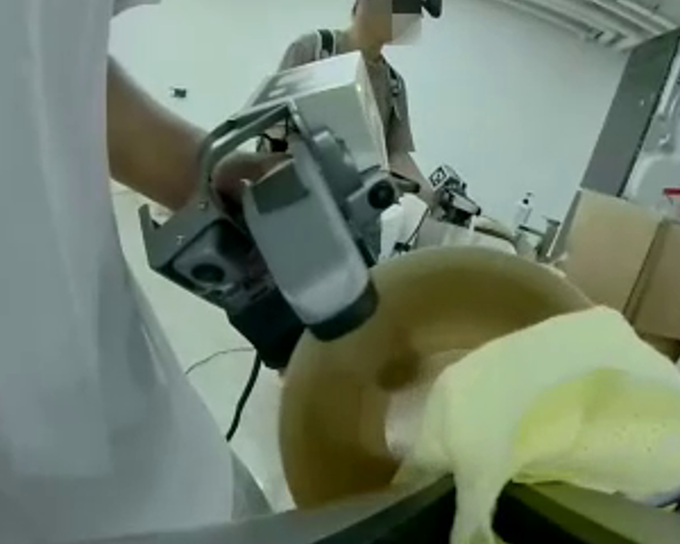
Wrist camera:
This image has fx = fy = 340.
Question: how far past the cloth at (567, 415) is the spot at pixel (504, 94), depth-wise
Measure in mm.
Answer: My estimate is 2544 mm.

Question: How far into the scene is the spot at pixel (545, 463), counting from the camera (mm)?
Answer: 71 mm from the camera.

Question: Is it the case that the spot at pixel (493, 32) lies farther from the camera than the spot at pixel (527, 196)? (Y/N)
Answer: Y

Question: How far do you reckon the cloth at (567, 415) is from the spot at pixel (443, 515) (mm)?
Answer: Approximately 45 mm.

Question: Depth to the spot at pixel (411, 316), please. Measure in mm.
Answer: 129 mm or so.

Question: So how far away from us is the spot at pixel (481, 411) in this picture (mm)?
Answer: The camera is 83 mm from the spot at pixel (481, 411).

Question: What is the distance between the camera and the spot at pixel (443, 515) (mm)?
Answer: Looks like 78 mm.

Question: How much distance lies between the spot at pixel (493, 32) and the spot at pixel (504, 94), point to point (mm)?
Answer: Roughly 574 mm.

